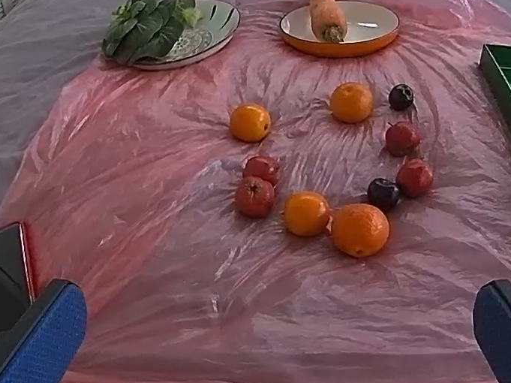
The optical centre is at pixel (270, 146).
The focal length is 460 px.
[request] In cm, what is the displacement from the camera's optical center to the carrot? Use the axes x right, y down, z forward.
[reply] (6.5, -19.5, 61.0)
